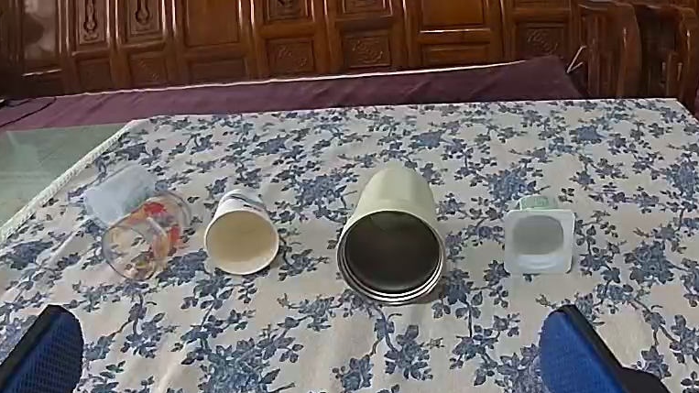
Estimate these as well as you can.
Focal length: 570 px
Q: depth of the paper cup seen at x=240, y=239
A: Its depth is about 545 mm.
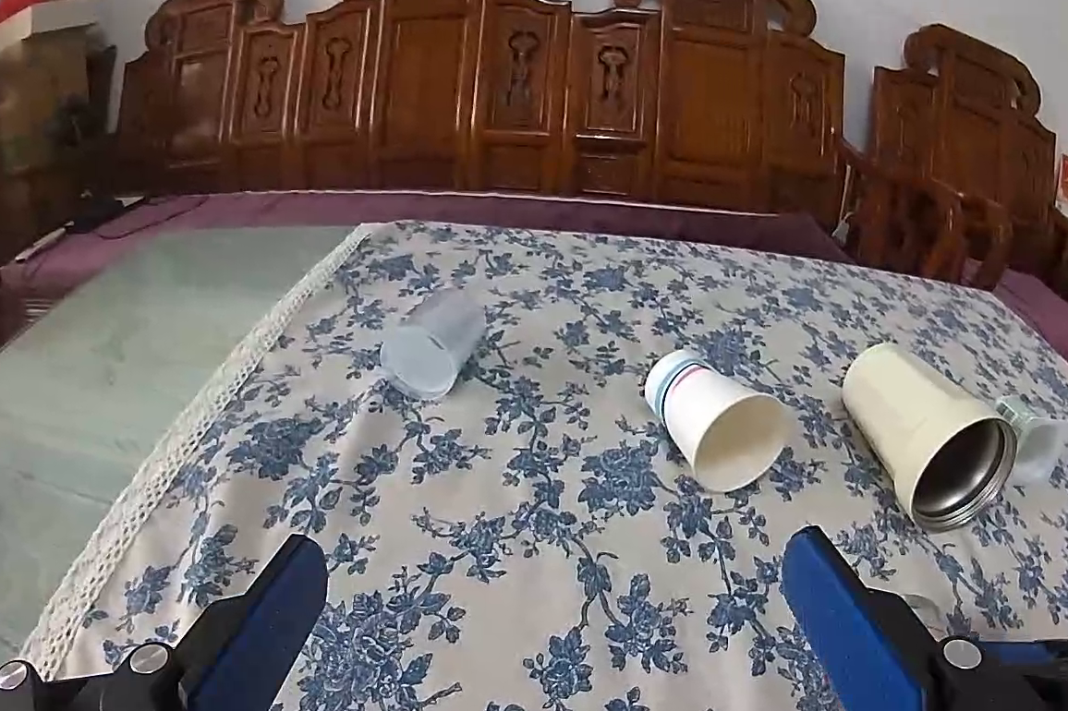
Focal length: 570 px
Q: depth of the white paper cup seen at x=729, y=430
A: Its depth is about 330 mm.
